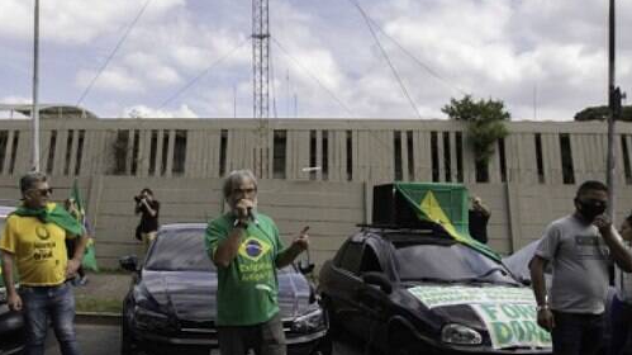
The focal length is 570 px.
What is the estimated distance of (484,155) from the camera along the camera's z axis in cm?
1989

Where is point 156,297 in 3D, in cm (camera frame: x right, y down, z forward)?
(-128, 96, 446)

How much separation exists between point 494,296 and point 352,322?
1801 mm

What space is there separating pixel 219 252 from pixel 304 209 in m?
9.77

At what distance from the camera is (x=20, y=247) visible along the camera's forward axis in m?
4.37

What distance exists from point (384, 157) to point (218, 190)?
26.2 feet

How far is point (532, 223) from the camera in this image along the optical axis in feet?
44.4

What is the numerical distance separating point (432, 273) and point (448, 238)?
71 cm

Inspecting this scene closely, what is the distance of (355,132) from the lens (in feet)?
65.7

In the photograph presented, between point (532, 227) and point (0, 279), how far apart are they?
11612 millimetres

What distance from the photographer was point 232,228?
11.4 feet

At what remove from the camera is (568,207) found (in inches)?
532

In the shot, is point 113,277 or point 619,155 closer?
point 113,277

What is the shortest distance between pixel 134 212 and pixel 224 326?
10.00 metres

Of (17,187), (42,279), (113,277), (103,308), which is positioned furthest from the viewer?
(17,187)

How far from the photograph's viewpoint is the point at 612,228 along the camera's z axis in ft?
12.4

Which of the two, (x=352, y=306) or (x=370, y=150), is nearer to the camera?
(x=352, y=306)

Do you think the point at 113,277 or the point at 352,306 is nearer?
the point at 352,306

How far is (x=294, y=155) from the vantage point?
788 inches

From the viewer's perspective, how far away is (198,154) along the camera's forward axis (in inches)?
784

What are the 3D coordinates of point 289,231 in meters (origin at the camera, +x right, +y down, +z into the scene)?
(-0.64, 1.26, 13.18)

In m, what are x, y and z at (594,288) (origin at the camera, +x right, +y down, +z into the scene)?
(1.79, 0.72, 3.76)

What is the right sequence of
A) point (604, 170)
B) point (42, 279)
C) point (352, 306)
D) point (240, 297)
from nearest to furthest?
point (240, 297), point (42, 279), point (352, 306), point (604, 170)
